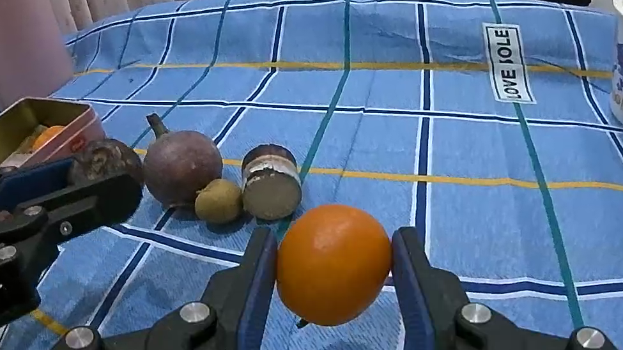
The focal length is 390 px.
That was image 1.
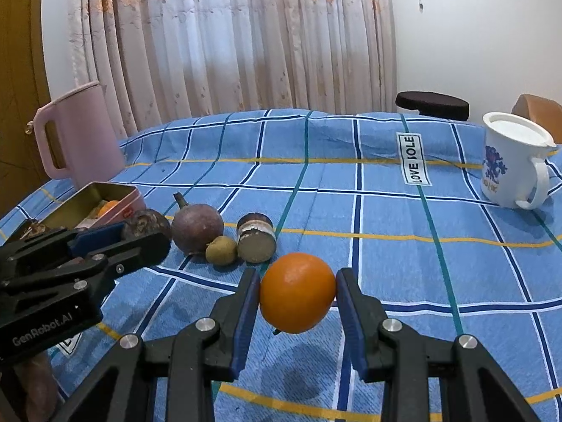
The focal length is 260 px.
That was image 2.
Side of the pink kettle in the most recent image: left.
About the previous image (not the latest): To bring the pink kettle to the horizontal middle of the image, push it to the right.
